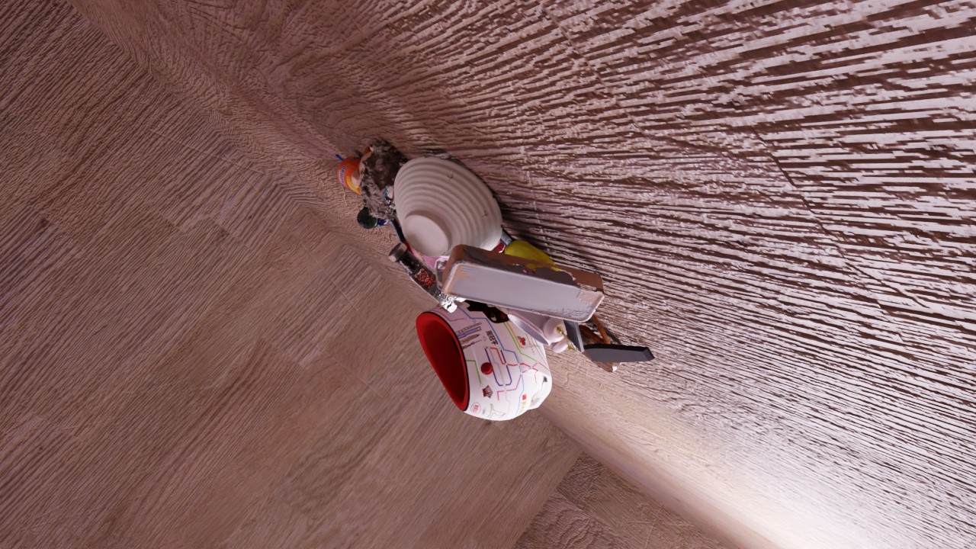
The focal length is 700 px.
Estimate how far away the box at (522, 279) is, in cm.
97.1
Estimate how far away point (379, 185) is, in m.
1.143
